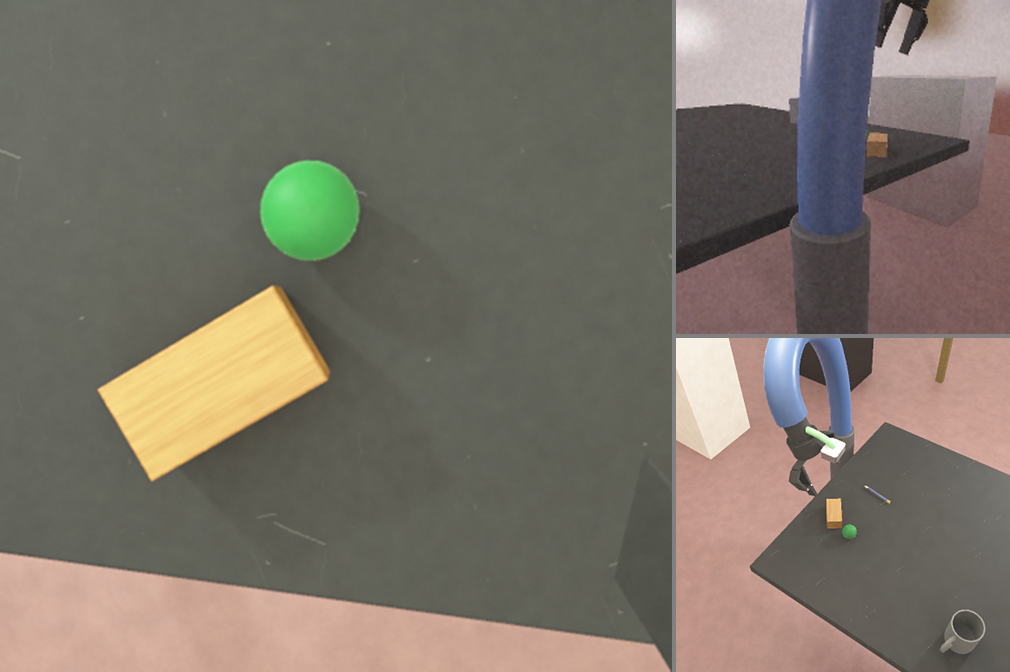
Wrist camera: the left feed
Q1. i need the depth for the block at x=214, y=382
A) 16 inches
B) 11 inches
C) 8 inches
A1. B)

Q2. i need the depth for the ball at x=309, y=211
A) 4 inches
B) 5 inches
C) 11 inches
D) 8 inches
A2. C)

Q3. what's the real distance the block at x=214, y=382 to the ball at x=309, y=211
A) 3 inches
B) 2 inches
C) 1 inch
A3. A)

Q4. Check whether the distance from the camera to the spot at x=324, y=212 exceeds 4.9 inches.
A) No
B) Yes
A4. B)

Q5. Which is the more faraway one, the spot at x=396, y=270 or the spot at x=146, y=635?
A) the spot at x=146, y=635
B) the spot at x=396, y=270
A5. A)

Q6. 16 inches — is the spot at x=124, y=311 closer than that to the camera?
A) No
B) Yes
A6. B)

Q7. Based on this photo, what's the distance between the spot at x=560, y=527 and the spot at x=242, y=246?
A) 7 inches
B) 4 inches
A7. A)

